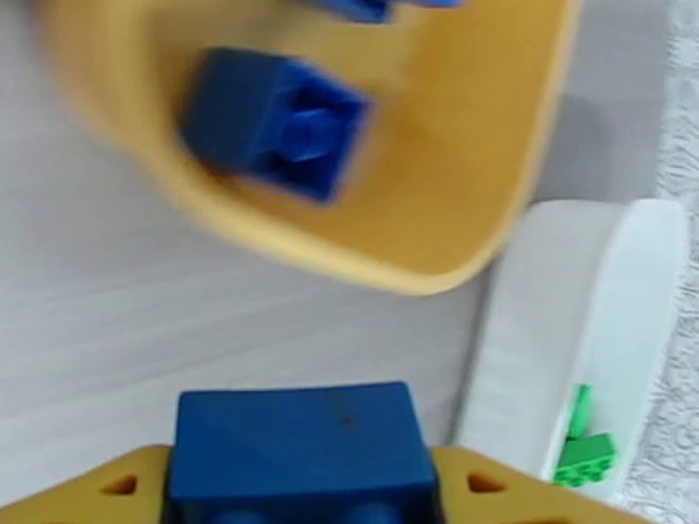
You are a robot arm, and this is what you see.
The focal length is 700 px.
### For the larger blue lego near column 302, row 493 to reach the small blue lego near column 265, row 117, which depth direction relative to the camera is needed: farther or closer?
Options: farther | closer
farther

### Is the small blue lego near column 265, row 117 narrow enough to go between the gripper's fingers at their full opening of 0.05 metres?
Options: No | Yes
Yes

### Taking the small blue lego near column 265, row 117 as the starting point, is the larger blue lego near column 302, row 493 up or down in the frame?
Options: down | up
down

